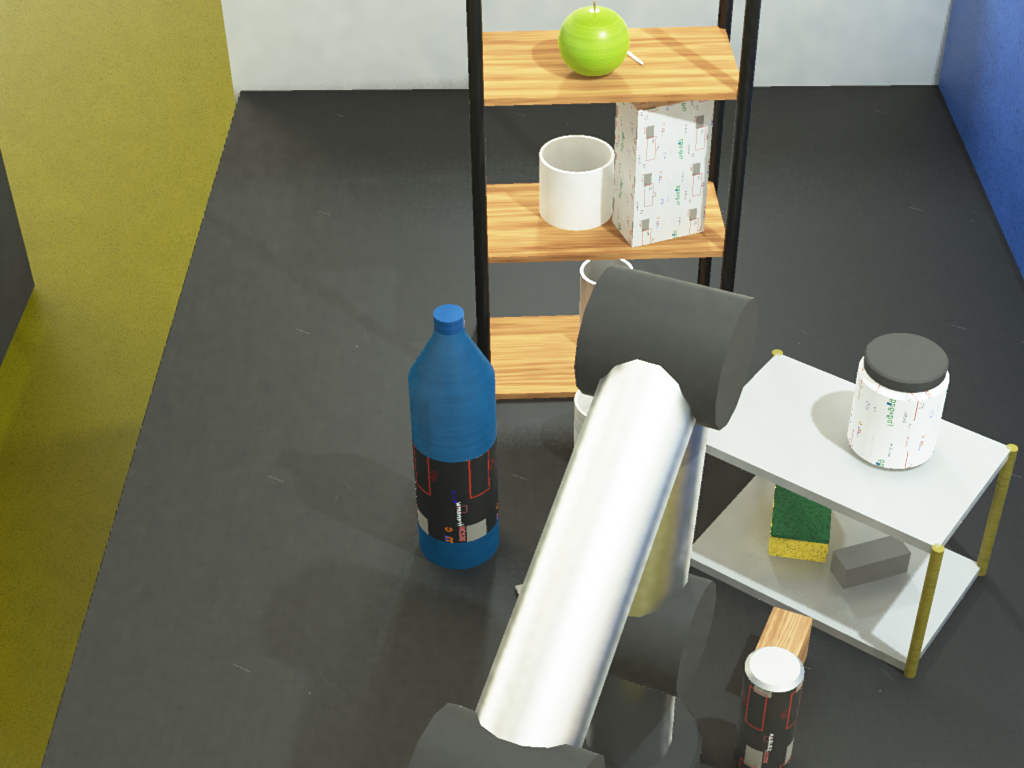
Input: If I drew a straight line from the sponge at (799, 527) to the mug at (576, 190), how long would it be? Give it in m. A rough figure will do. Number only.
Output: 0.5
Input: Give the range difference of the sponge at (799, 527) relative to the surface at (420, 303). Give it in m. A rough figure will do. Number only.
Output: -0.4
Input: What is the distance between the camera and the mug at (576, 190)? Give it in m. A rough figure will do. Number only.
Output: 1.8
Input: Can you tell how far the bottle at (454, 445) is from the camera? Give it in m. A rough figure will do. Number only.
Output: 1.6
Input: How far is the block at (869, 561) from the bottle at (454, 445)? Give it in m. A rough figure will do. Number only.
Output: 0.5
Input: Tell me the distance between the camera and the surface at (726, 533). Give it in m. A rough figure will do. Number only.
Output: 1.7
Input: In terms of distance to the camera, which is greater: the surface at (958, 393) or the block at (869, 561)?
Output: surface at (958, 393)
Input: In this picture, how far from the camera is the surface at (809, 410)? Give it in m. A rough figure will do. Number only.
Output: 1.6
